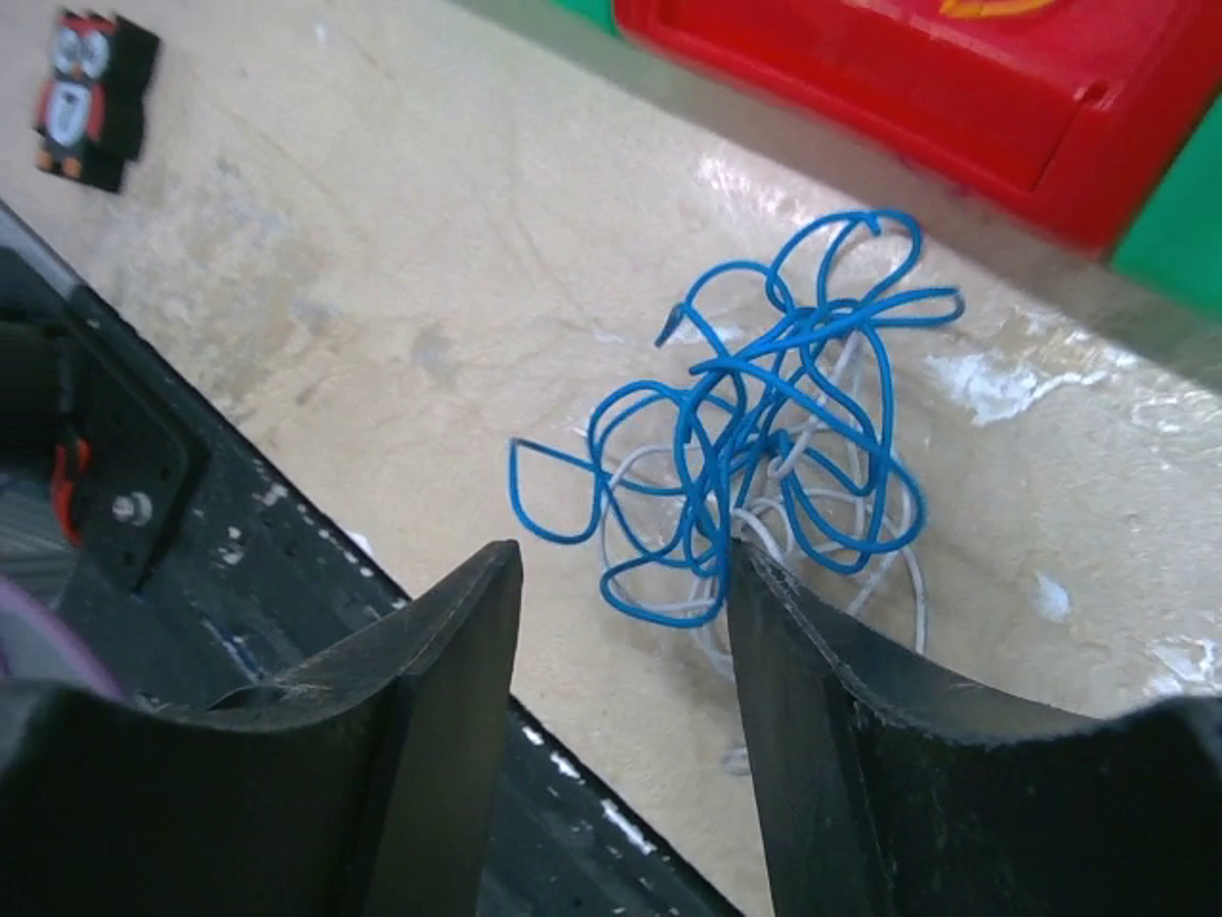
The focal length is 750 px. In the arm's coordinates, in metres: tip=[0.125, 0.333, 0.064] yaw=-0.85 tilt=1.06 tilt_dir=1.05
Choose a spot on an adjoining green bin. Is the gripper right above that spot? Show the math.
Adjoining green bin: pixel (1169, 249)
Going straight down, the gripper lands at: (715, 557)
Error right in the picture ≈ 0.094 m
Error up in the picture ≈ 0.051 m
Picture right, in the arm's axes = (cos(yaw), sin(yaw)) = (cos(-0.85), sin(-0.85)) = (0.660, -0.751)
Picture up, in the arm's axes = (-sin(yaw), cos(yaw)) = (0.751, 0.660)
Move = error right · picture right + error up · picture up = 0.094 · (0.660, -0.751) + 0.051 · (0.751, 0.660) = (0.100, -0.037) m
New position = tip + move = (0.125, 0.333) + (0.100, -0.037) = (0.225, 0.296) m
Distance to move = √(0.100² + (-0.037)²) = 0.107 m
Lined up (within 0.02 m)? 0.107 ≥ 0.02, so no
